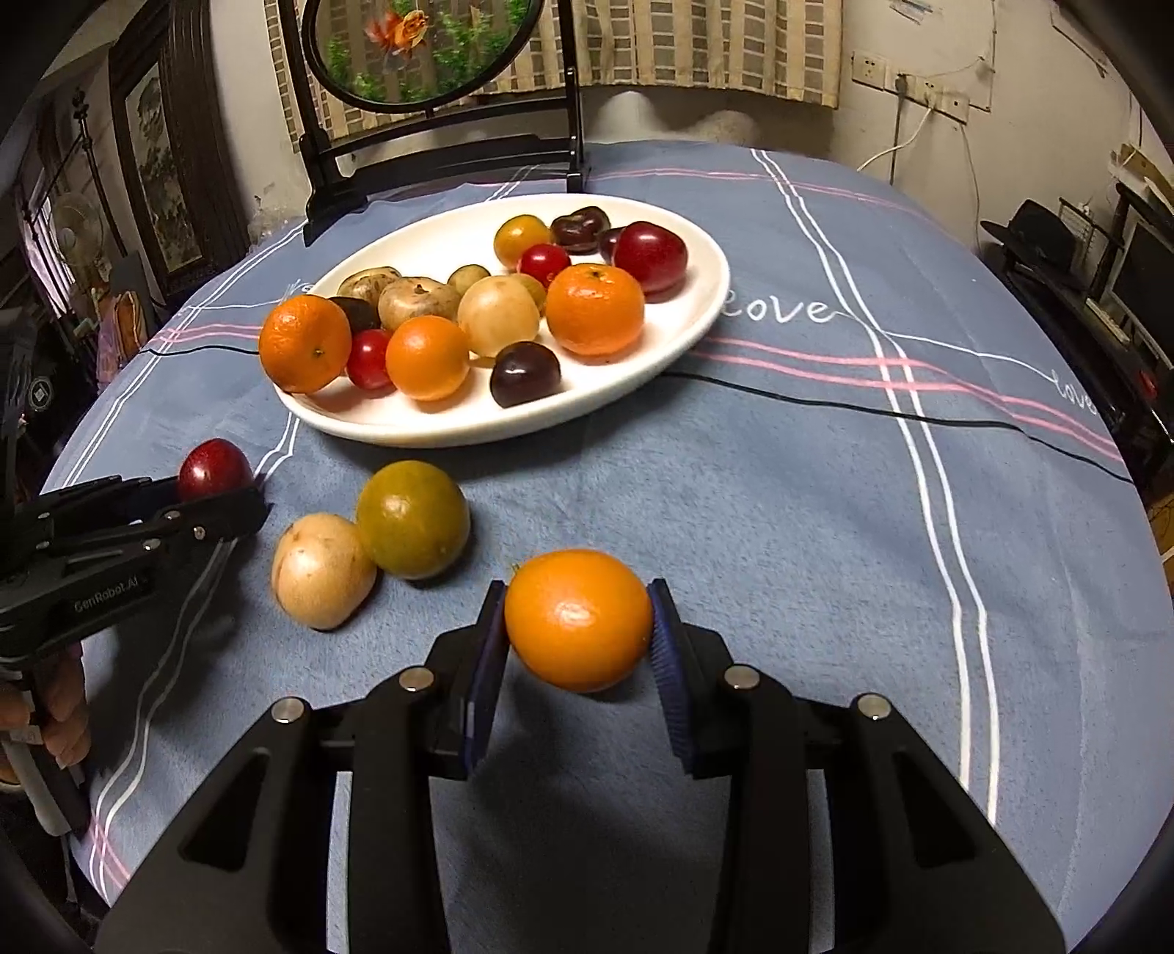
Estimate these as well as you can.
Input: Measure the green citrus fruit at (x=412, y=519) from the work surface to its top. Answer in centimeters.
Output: 3.0 cm
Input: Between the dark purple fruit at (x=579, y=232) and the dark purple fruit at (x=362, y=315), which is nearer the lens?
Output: the dark purple fruit at (x=362, y=315)
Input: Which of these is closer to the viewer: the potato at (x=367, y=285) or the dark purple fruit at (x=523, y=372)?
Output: the dark purple fruit
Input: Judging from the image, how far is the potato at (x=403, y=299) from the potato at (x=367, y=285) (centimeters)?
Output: 4.4 cm
